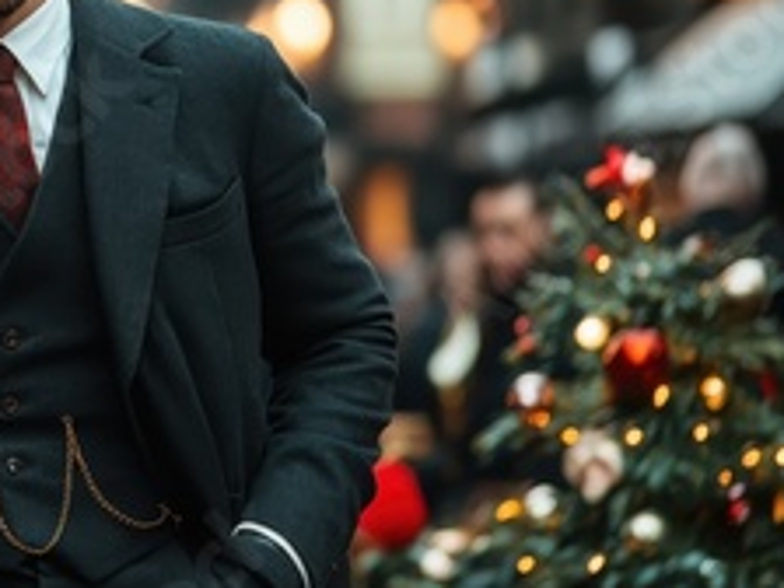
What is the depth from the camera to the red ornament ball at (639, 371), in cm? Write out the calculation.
Edges: (635, 327), (635, 405)
Actual span parallel to the image plane ≈ 16.6 cm
Span in pixels = 405 - 327 = 78 px
Focal length ≈ 3330 px
Distance = focal length * actual span / span in pixels = 3330 * 16.6 / 78 = 708.7 cm
